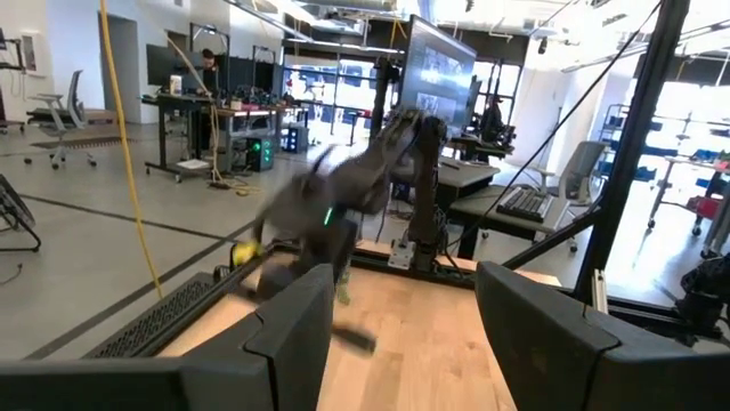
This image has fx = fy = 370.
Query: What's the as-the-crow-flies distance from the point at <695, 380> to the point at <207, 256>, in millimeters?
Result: About 2832 millimeters.
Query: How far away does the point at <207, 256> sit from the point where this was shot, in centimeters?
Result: 260.1 centimeters or so.
